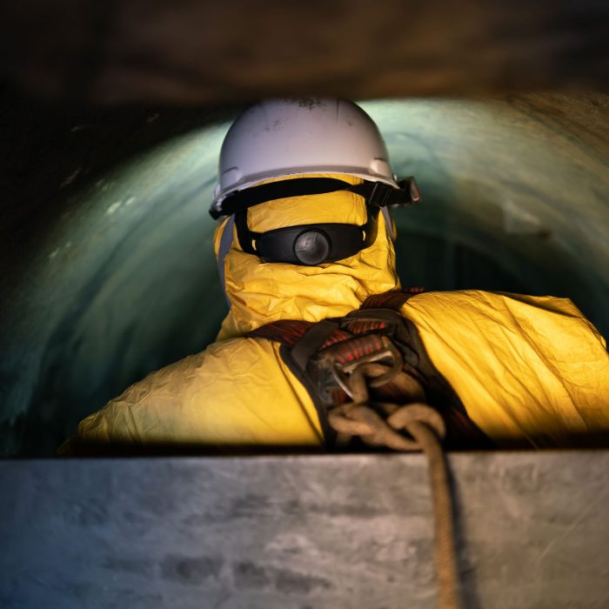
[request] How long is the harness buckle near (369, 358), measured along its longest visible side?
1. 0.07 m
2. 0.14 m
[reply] 1.
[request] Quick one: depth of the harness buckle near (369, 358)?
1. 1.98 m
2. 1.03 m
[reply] 2.
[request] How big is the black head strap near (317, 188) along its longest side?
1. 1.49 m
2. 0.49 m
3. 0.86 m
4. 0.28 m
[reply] 4.
